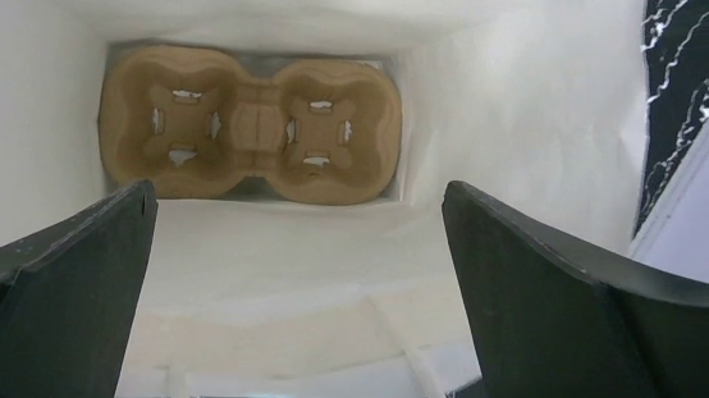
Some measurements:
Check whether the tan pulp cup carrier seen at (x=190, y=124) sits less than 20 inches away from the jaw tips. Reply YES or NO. YES
